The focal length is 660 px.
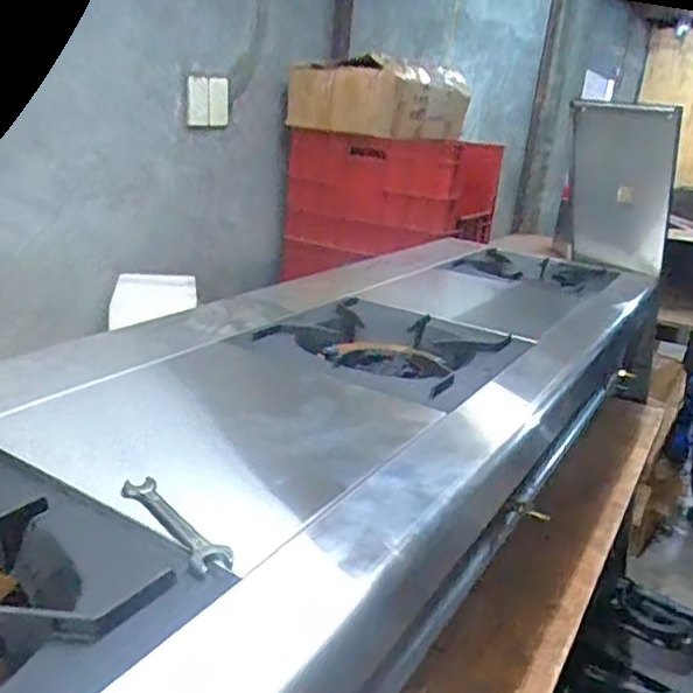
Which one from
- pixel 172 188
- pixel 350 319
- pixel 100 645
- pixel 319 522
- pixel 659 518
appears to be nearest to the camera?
pixel 100 645

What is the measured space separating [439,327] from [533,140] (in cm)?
205.8

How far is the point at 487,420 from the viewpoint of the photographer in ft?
4.75

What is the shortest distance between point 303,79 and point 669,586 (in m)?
1.90

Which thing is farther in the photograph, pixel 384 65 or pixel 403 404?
pixel 384 65

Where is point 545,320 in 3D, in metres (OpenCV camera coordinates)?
(0.356, -0.047, 1.191)

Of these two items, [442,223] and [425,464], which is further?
[442,223]

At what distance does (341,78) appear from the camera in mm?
1593

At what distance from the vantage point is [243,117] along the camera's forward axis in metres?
1.71

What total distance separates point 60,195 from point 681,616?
5.052 feet

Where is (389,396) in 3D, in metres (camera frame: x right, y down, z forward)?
(0.045, 0.053, 0.704)

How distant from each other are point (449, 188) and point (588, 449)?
0.72 meters

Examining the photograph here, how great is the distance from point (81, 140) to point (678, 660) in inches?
61.57

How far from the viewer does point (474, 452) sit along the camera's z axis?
1.960 feet

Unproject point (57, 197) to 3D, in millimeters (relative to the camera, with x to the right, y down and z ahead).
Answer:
(-587, -302, 1351)

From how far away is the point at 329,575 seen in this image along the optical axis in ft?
1.56

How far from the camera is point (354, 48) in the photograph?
1.94 metres

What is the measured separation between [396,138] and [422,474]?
3.981 feet

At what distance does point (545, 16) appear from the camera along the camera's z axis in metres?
2.37

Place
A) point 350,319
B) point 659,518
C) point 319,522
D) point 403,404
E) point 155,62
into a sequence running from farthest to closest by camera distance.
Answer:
point 659,518
point 155,62
point 350,319
point 403,404
point 319,522

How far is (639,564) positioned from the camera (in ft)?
7.02

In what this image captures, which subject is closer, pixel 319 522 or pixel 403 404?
pixel 319 522

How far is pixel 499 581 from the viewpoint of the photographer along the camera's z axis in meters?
0.84
